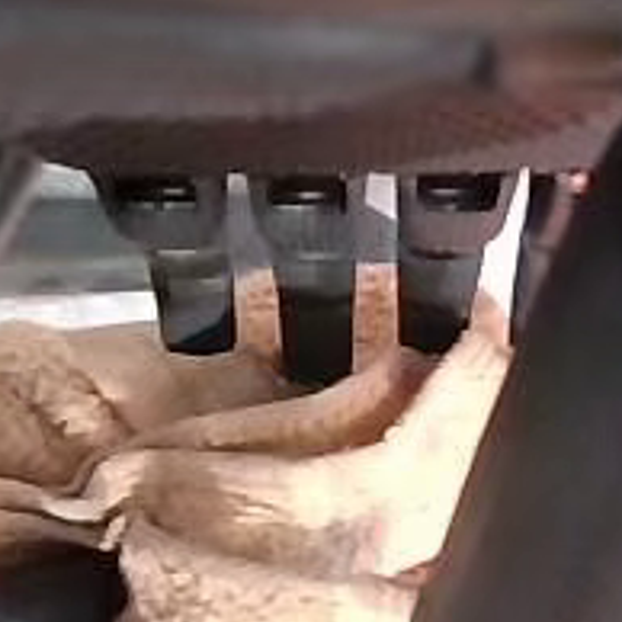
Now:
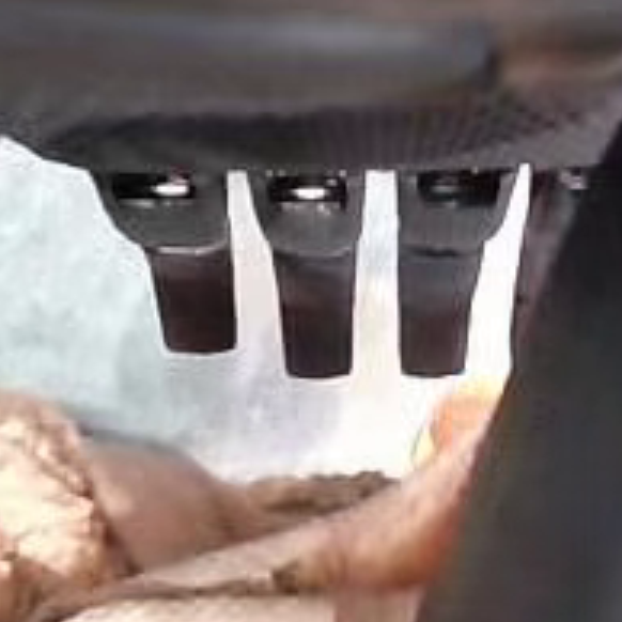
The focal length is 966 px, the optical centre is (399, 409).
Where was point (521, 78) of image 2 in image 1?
on the gripper
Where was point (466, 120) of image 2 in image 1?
on the gripper
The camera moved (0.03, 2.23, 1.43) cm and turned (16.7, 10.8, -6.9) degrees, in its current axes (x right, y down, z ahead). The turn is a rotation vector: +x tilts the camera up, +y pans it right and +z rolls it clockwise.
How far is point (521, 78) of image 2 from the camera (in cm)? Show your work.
Match in image 1: it moves with the camera, so can't triangulate
Depth by eye ≈ 6.7 cm
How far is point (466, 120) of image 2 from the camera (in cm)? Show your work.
Match in image 1: it moves with the camera, so can't triangulate
Depth by eye ≈ 7.8 cm
